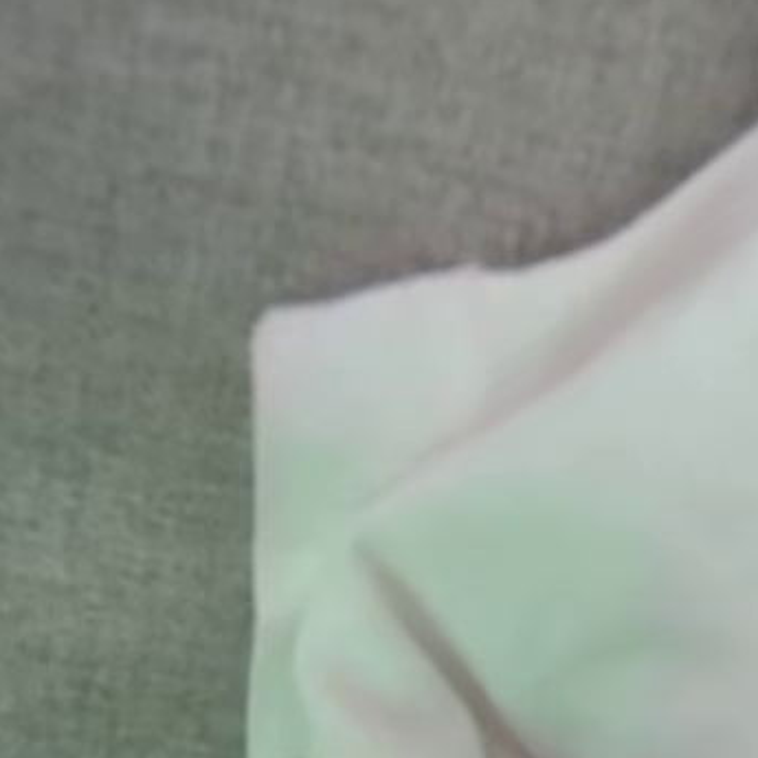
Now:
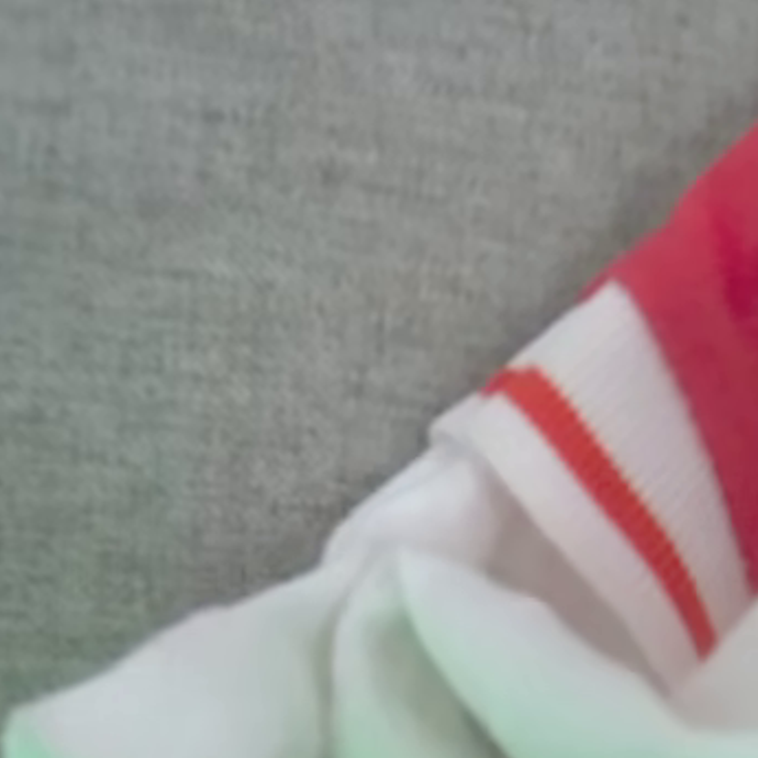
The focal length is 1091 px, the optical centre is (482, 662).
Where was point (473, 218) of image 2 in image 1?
out of view
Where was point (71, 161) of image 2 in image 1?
out of view
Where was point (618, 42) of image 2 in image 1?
out of view
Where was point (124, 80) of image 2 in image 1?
out of view
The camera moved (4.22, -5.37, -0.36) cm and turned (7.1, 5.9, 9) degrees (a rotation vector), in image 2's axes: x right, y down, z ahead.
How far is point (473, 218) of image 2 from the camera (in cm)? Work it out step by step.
In image 1: out of view, so can't triangulate
Estimated depth ≈ 11.8 cm
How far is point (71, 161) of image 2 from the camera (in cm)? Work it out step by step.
In image 1: out of view, so can't triangulate
Estimated depth ≈ 11.1 cm
